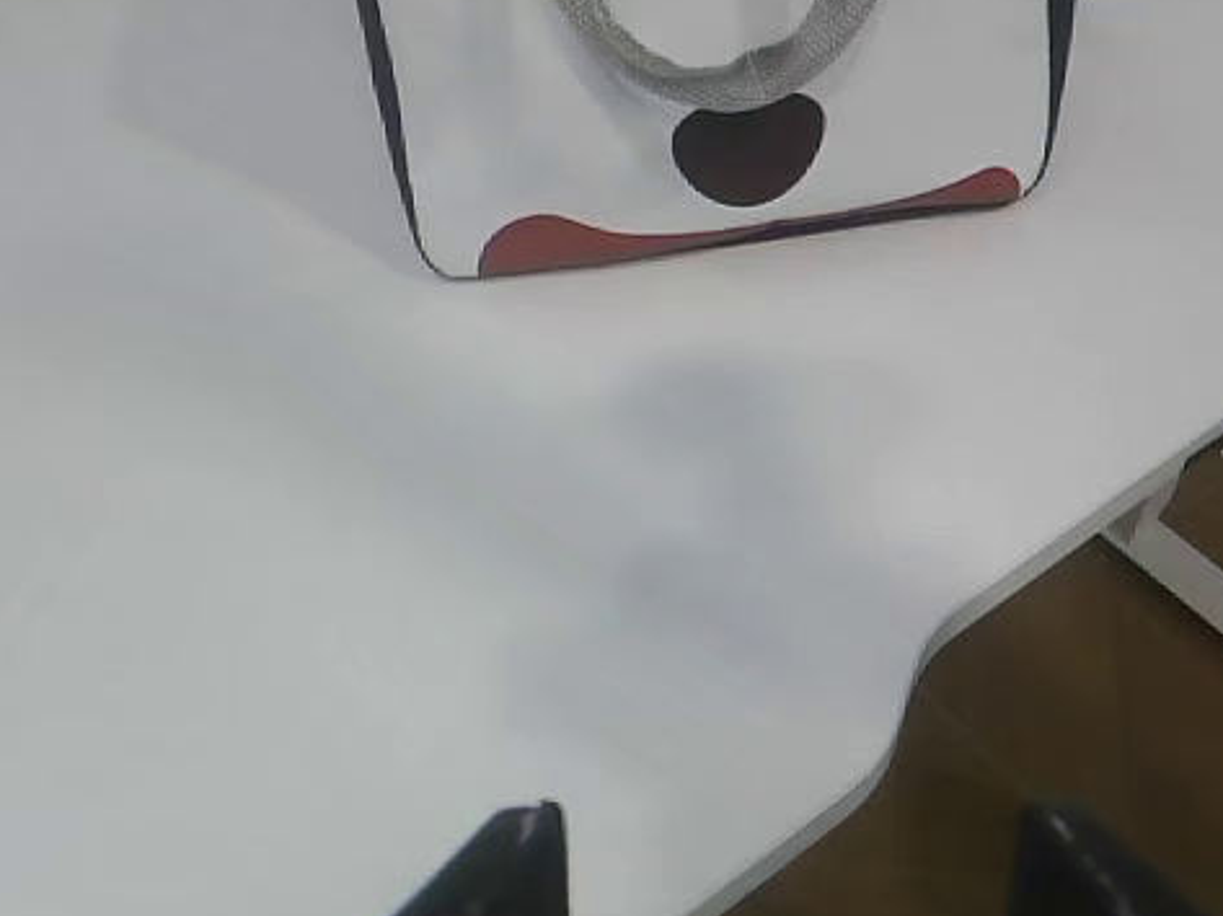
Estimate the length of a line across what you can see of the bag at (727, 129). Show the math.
True span: about 22.5 cm
Edge pixels: (386, 129), (1053, 129)
Apparent span = 1053 - 386 = 667 px
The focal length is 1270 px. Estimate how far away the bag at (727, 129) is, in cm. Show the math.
Depth = focal length * true span / apparent span = 1270 * 22.5 / 667 = 42.8 cm
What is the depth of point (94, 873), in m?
0.303
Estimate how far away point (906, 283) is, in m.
0.446
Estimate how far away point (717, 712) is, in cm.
33.6
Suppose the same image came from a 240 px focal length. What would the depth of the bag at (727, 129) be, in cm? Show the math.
Depth = focal length * true span / apparent span = 240 * 22.5 / 667 = 8.1 cm
